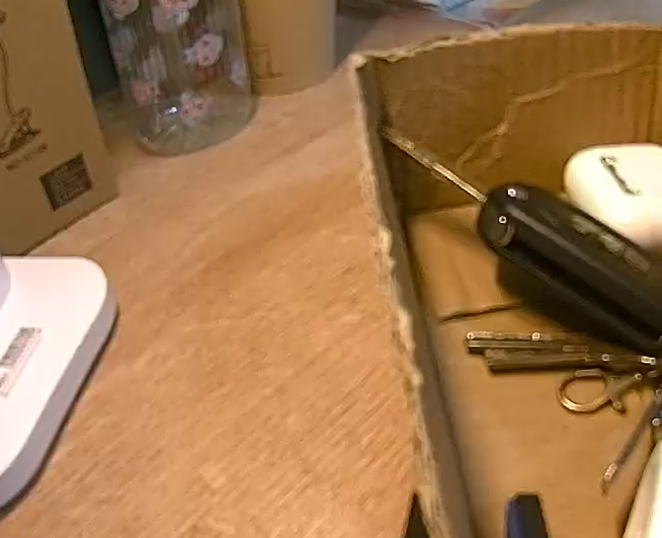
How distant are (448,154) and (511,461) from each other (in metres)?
0.109

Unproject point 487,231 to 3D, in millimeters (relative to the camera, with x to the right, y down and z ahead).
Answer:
(42, -11, 166)

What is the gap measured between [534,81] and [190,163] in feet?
0.529

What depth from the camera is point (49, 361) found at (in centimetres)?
17.9

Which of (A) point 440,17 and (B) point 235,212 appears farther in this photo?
(A) point 440,17

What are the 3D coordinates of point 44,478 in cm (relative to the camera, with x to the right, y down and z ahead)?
(-8.6, 5.6, 16.0)

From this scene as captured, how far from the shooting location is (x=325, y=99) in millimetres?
319

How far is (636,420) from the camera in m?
0.142

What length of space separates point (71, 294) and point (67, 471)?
0.064 metres

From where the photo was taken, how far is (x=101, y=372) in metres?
0.189

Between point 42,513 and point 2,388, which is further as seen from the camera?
point 2,388

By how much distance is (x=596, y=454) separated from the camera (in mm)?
137

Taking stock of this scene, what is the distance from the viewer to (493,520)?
129 millimetres

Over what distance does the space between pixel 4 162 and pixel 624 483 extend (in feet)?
0.812

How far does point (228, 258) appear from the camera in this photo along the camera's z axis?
0.223 meters

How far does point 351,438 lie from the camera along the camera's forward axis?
0.512 feet

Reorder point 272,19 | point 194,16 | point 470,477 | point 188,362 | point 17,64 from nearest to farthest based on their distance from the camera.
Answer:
point 470,477 → point 188,362 → point 17,64 → point 194,16 → point 272,19

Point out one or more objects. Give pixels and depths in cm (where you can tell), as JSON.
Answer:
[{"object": "patterned clear bottle", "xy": [179, 41]}, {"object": "black car key fob", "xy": [584, 274], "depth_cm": 15.0}, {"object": "white earbud case", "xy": [640, 198], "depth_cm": 17.3}]
